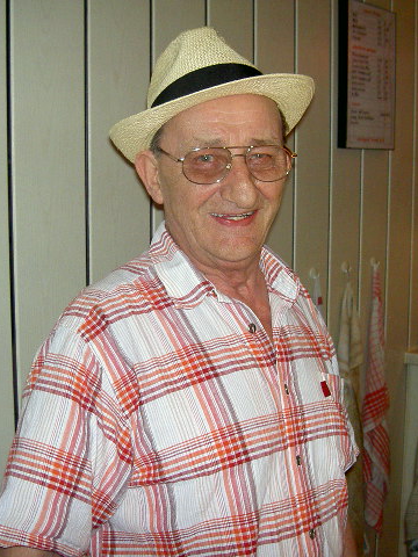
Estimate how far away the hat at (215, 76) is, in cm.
105.5
